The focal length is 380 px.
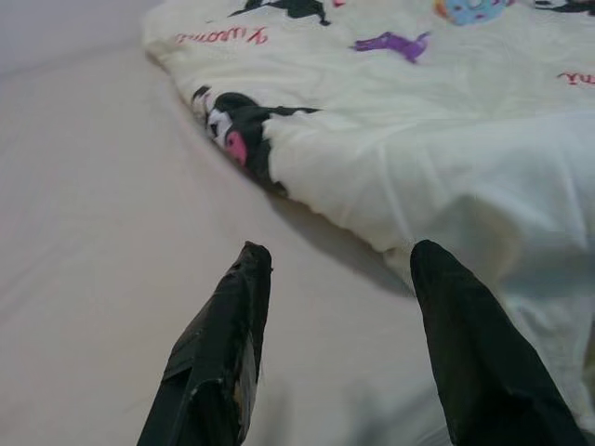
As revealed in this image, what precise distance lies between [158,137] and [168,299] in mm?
261

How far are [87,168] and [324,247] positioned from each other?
12.87 inches

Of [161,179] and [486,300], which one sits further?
[161,179]

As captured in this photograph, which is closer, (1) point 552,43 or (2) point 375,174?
(2) point 375,174

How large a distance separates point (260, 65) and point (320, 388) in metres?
0.386

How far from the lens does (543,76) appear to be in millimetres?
414

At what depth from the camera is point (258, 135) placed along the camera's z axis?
1.249ft

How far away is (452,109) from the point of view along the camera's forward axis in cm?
38.4

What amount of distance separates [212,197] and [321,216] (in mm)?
121

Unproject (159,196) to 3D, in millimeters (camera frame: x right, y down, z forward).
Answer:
(-152, -28, 414)

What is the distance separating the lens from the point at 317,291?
1.004ft

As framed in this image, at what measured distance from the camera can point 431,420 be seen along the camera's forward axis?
0.817 feet

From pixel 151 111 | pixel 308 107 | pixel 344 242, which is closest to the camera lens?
pixel 344 242

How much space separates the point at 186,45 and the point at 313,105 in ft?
0.909

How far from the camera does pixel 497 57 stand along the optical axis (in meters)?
0.459

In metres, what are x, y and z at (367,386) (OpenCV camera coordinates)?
(0.046, 0.110, 0.254)

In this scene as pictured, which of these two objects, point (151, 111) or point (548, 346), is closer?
point (548, 346)

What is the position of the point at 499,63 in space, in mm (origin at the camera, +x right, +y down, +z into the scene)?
(237, -187, 447)

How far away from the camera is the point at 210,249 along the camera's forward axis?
35.2 cm

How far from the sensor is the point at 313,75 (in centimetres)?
45.8

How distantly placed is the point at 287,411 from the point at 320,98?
0.310m

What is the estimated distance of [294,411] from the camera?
24.9 cm

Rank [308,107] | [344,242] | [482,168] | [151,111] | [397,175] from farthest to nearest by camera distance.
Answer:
[151,111] > [308,107] > [344,242] > [397,175] > [482,168]
